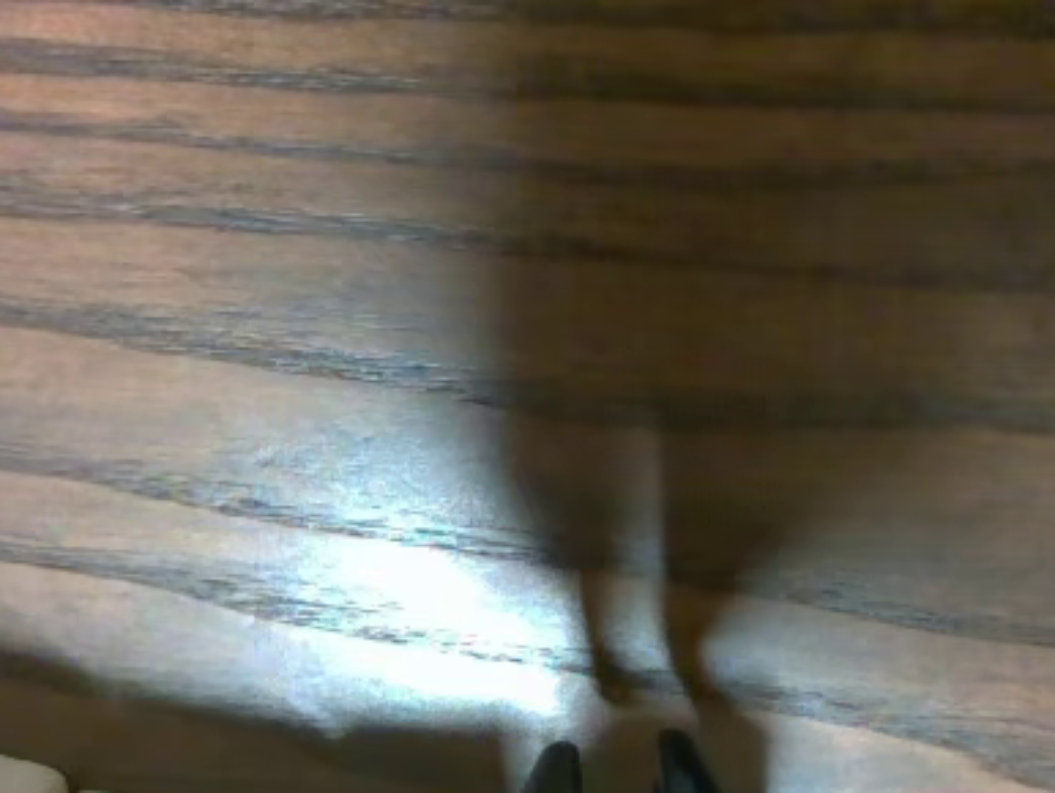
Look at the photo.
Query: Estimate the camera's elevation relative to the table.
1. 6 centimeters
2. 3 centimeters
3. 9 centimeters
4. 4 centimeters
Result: 3.
